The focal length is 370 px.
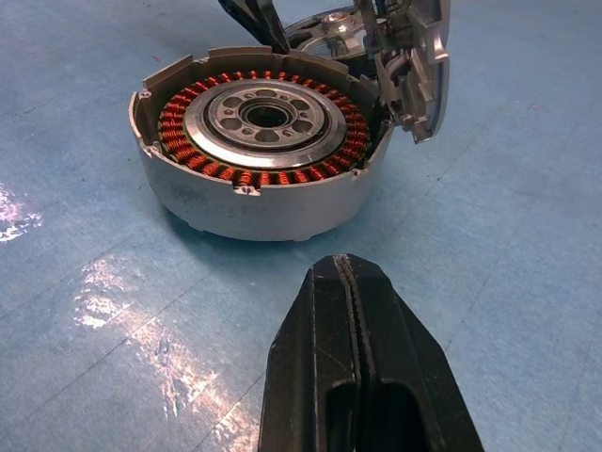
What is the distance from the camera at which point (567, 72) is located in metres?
0.25

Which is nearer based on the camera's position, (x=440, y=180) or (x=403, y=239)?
(x=403, y=239)

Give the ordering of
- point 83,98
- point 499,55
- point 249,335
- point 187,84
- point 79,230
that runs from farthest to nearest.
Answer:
point 499,55 → point 83,98 → point 187,84 → point 79,230 → point 249,335

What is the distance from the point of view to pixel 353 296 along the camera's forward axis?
0.247ft

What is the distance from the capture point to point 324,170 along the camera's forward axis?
0.424 ft

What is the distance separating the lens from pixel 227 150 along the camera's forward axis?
0.13 meters

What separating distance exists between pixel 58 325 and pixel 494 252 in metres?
0.15

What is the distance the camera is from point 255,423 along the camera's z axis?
0.323 feet

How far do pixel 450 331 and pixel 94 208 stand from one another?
0.444ft

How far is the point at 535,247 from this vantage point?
146 millimetres

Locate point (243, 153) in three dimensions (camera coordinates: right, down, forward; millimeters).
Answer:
(-19, -25, 129)

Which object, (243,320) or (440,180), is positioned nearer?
(243,320)

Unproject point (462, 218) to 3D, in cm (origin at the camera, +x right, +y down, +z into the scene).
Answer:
(6.8, -0.3, 15.4)

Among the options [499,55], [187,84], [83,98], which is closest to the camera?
[187,84]

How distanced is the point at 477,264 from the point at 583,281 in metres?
0.04

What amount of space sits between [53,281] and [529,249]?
17.3 centimetres

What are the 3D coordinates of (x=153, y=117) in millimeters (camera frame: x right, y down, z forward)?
(-54, -41, 140)

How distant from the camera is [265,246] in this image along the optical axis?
13.7 cm

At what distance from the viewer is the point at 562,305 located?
0.425ft

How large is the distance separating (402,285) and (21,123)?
18.7cm

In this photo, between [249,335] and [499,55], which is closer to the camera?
[249,335]

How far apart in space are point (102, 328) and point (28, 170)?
87 millimetres

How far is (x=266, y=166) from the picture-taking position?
0.13 meters
